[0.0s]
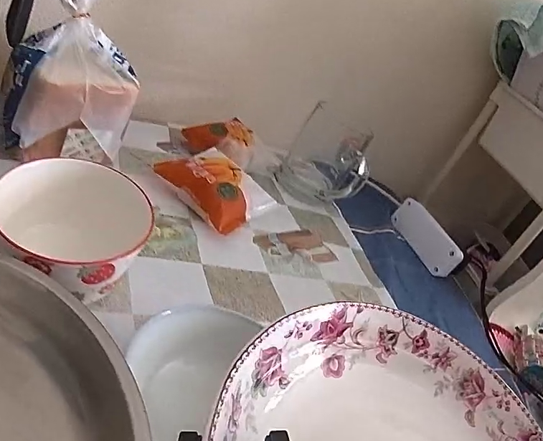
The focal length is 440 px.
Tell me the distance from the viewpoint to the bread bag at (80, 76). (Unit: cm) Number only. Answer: 34.7
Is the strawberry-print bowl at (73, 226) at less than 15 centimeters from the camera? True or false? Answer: false
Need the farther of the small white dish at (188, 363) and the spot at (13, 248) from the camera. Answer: small white dish at (188, 363)
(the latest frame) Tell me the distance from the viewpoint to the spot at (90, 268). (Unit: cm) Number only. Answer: 23.9
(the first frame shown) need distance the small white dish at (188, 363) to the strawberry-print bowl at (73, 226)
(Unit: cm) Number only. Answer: 15.3
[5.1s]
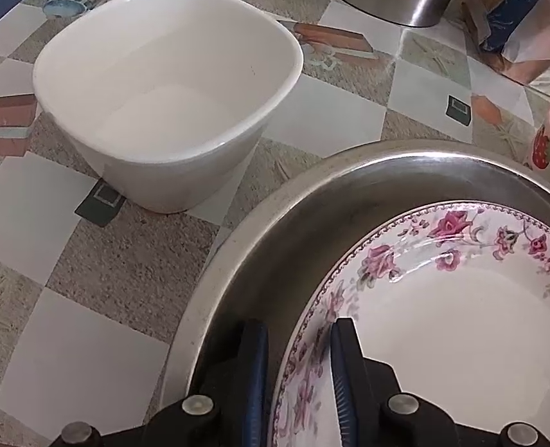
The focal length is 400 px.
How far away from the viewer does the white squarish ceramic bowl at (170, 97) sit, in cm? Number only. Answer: 21.9
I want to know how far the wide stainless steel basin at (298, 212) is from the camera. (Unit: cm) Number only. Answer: 12.9
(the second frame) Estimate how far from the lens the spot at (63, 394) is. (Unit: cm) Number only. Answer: 13.7
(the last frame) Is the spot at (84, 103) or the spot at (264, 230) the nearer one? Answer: spot at (264, 230)
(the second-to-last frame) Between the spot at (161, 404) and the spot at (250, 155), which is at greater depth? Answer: spot at (250, 155)
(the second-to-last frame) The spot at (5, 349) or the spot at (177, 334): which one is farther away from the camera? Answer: spot at (177, 334)
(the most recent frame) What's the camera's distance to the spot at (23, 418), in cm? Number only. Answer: 12.8
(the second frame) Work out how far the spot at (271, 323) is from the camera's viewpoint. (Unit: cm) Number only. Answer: 11.2
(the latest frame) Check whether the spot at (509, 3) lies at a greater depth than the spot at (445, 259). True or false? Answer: true
